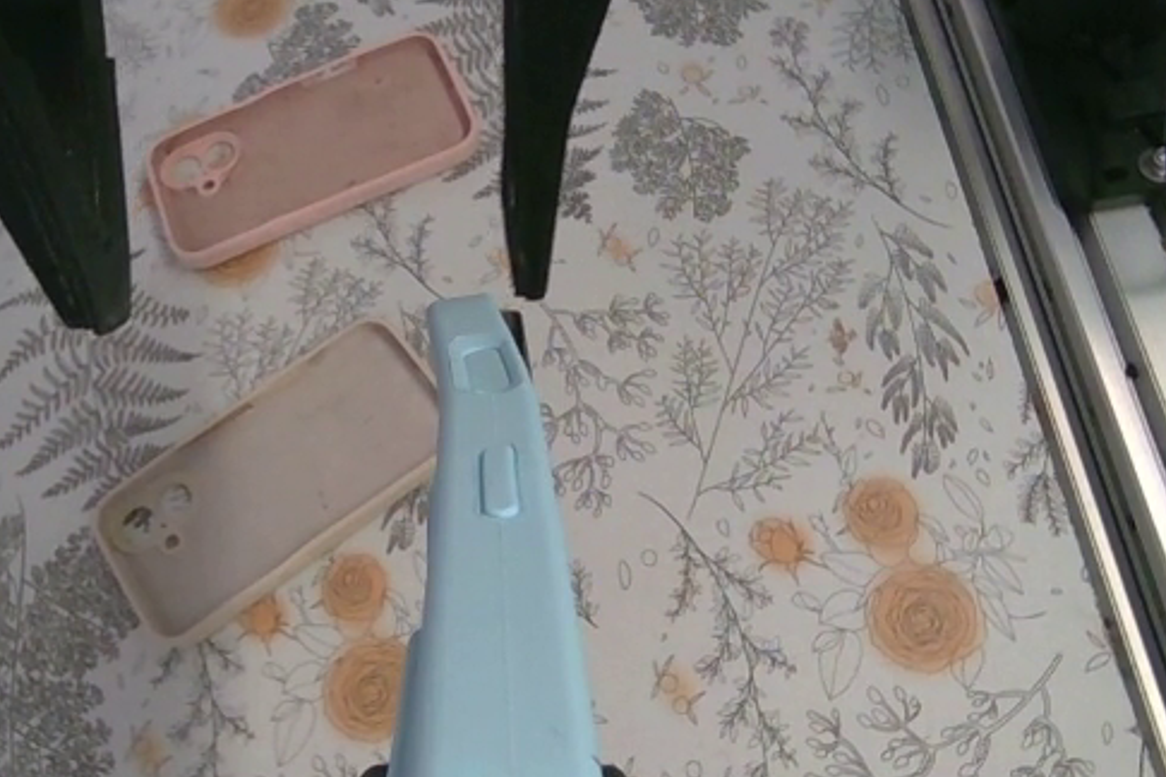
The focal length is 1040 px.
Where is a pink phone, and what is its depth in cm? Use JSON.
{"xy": [358, 128], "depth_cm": 49.0}
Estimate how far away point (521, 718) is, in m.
0.077
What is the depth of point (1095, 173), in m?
0.412
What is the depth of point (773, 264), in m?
0.433
